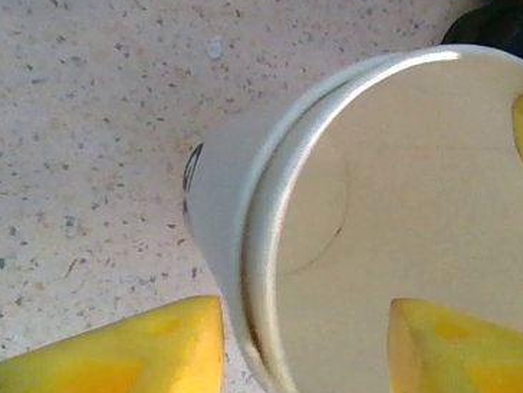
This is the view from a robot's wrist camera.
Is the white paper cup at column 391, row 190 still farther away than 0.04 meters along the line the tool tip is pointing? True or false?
True

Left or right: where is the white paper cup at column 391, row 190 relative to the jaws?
Right

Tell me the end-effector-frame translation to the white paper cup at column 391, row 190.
Right 0.027 meters; down 0.026 meters; forward 0.080 meters

